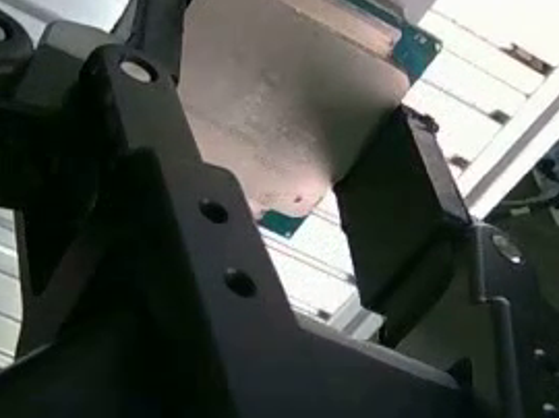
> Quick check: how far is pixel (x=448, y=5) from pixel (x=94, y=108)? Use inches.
15.5 inches
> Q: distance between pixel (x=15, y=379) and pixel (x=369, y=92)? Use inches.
3.7 inches
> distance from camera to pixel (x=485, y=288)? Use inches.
4.2 inches
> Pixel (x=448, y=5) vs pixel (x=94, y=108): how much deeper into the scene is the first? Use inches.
14.2 inches
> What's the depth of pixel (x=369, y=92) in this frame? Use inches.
5.7 inches
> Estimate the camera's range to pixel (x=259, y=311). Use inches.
3.0 inches
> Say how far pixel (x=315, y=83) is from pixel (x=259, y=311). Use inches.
2.9 inches
